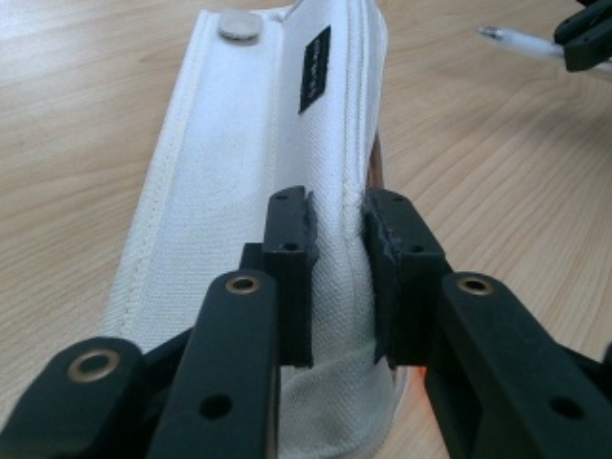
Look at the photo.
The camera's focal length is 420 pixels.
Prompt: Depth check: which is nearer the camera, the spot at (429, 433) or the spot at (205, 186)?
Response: the spot at (429, 433)

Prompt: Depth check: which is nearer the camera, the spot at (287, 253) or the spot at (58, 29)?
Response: the spot at (287, 253)

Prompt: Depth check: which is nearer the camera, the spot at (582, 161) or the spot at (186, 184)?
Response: the spot at (186, 184)

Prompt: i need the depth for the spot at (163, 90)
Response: 9.3 inches

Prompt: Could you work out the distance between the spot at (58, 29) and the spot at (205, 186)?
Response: 5.7 inches

